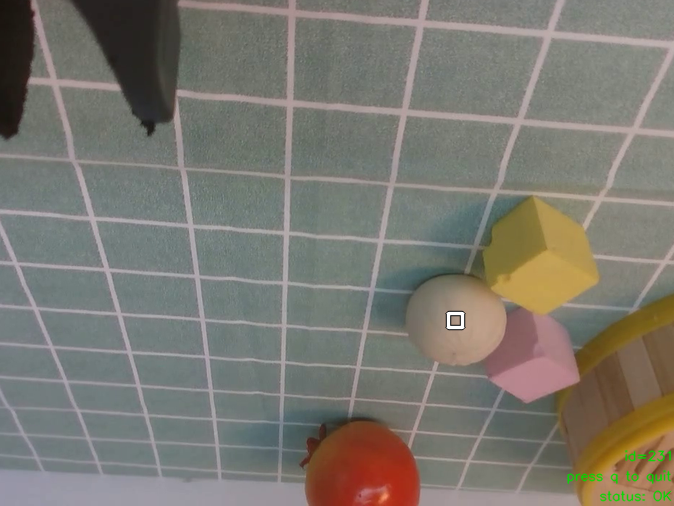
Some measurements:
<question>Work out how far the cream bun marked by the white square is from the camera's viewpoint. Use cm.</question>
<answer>33.2 centimetres</answer>
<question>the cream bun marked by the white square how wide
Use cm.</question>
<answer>5.2 centimetres</answer>
